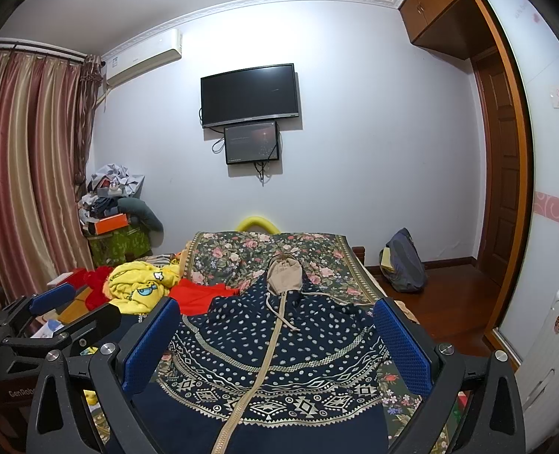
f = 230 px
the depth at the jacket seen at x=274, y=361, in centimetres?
38.3 centimetres.

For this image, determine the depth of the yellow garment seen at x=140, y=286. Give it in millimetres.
653 millimetres.

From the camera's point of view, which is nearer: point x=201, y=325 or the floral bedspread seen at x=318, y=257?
Point x=201, y=325.

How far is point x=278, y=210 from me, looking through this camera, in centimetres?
176.2 centimetres.

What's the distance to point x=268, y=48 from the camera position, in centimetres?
142.3 centimetres.

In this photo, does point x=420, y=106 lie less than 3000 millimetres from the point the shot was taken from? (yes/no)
Yes.

